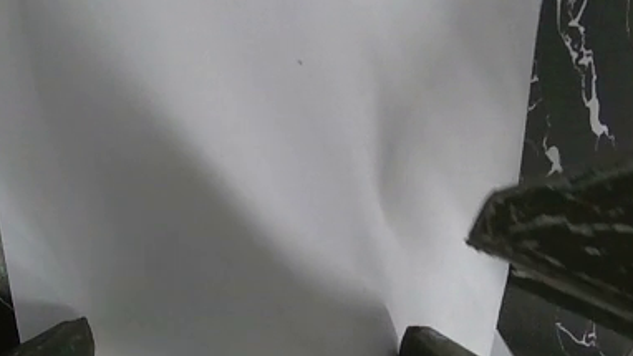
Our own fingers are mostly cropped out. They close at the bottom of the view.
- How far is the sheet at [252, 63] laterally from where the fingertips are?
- Right: 2 millimeters.
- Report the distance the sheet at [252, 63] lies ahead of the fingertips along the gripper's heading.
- About 64 millimeters.
